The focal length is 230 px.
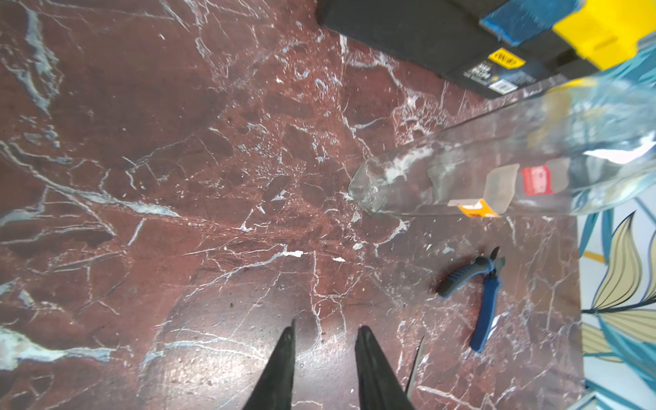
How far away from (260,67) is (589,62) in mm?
381

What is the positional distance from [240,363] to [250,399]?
0.182 m

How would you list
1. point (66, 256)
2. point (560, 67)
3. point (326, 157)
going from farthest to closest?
point (560, 67), point (326, 157), point (66, 256)

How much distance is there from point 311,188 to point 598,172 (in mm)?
202

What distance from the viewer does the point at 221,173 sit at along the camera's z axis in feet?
0.696

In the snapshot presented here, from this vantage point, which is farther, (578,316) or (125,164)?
(578,316)

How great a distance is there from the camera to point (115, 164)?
178 mm

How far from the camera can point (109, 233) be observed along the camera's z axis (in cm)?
17.5

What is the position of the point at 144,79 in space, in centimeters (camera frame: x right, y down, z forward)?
(-14.9, -9.6, 18.9)

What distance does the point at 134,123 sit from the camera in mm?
185

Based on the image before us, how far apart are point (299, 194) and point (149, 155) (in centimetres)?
13.1

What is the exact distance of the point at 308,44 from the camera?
0.842ft

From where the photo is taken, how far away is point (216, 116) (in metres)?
0.212

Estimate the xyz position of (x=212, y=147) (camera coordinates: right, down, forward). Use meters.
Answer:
(-0.103, -0.049, 0.209)

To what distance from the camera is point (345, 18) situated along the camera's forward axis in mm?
246

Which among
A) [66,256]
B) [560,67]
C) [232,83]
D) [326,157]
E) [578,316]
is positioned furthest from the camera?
[578,316]

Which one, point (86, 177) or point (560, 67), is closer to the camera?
point (86, 177)

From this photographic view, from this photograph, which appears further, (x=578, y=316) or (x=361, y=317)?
(x=578, y=316)

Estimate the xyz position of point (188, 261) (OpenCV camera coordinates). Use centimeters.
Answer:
(-11.8, 4.5, 19.7)

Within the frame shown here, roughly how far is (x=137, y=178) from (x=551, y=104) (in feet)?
0.906

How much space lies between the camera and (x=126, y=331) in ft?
0.580

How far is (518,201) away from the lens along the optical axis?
0.140 m

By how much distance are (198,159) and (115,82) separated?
78 mm
